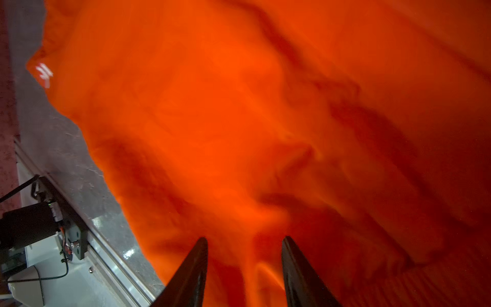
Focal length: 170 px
Operator: From the camera's view, which side of the white embroidered logo located at (43,69), left or right, is nearer to the gripper?
Robot: right
Operator: With the camera's leftward direction counted as positive, is the sideways correction the gripper needs to line up with the white embroidered logo located at (43,69) positive or negative?
Robot: positive
